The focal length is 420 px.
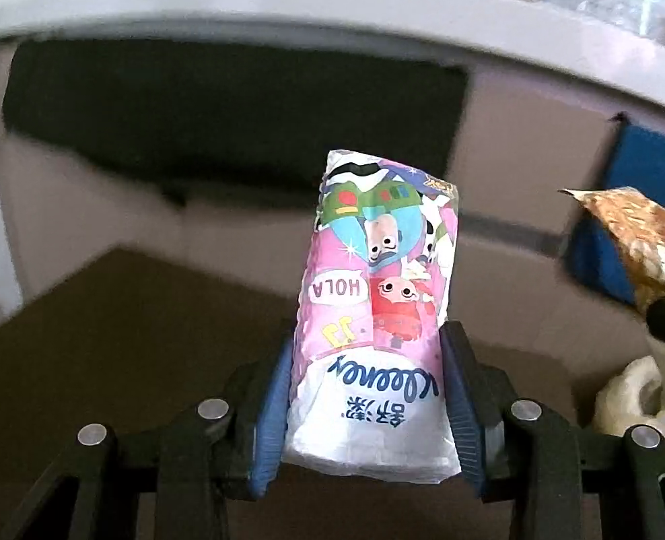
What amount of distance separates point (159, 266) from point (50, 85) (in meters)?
0.299

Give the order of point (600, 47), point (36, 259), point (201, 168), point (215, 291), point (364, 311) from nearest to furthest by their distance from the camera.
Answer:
1. point (364, 311)
2. point (600, 47)
3. point (201, 168)
4. point (215, 291)
5. point (36, 259)

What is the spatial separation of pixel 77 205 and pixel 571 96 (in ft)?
2.144

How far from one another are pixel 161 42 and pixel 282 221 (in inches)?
9.71

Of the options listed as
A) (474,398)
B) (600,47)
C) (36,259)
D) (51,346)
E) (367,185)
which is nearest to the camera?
(474,398)

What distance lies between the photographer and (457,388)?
0.306ft

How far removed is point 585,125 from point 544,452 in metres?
0.356

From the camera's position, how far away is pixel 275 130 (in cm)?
37.9

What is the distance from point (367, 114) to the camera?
35.4 centimetres

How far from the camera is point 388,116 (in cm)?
35.1

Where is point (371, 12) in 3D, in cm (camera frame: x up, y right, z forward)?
(21.7, 3.0, 30.0)

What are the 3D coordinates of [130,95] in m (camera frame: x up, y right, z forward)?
(0.190, -0.236, 0.401)

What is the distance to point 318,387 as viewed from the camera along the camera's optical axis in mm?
105

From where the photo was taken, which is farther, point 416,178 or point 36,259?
point 36,259

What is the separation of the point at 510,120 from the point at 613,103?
4.29 inches

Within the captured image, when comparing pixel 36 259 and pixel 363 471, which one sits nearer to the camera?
pixel 363 471

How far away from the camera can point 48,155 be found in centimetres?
51.6

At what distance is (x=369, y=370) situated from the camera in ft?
0.349

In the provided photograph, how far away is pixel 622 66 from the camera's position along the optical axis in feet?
0.840

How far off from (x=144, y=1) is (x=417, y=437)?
470 millimetres

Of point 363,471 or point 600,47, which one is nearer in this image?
point 363,471

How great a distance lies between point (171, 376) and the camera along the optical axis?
0.337 m

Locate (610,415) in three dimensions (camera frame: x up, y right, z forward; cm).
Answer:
(-15.6, 27.2, 32.9)
